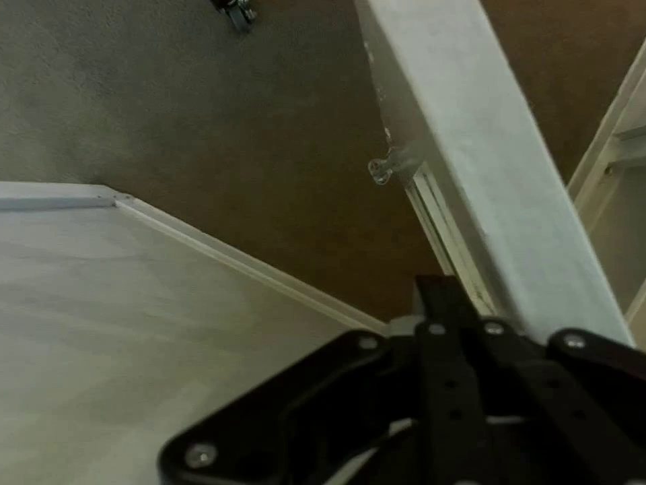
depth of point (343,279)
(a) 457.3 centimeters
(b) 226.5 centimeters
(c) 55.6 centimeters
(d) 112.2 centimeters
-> d
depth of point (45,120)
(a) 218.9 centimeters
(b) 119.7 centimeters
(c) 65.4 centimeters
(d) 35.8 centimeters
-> b
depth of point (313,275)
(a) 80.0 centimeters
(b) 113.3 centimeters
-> b
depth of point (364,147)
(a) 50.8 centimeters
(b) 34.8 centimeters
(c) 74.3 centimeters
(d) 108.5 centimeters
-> d
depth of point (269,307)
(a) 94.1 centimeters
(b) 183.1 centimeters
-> a
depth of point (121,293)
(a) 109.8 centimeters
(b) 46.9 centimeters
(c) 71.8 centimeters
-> c
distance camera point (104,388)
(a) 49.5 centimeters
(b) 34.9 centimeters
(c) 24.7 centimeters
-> a
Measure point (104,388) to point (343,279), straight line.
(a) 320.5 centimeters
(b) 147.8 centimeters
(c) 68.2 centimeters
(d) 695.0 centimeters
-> c
